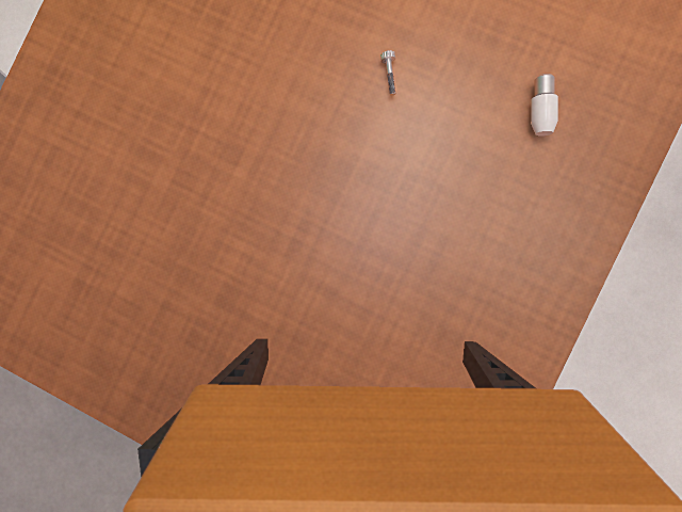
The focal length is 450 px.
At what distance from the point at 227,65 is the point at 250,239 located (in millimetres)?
119

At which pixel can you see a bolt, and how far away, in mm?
[388, 61], 285 mm

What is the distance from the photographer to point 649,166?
0.903ft

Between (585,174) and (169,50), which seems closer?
(585,174)

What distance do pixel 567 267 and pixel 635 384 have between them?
0.266ft

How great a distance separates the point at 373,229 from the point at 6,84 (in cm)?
27.9

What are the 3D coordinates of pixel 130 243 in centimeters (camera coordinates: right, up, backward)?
(-14.3, 0.8, -30.3)

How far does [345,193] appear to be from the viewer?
291 mm

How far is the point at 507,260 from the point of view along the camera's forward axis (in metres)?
0.280

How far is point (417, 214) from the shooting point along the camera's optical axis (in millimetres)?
287

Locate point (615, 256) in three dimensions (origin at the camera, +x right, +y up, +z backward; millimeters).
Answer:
(169, 0, -275)

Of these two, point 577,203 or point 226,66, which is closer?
point 577,203

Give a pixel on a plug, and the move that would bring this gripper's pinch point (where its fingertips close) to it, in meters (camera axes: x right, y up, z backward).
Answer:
(545,106), offset (0.113, 0.124, -0.104)

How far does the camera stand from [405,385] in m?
0.283

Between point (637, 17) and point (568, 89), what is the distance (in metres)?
0.061

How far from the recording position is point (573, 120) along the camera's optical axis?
0.280m

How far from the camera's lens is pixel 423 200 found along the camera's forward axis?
11.28 inches

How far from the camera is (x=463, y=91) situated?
0.942 ft
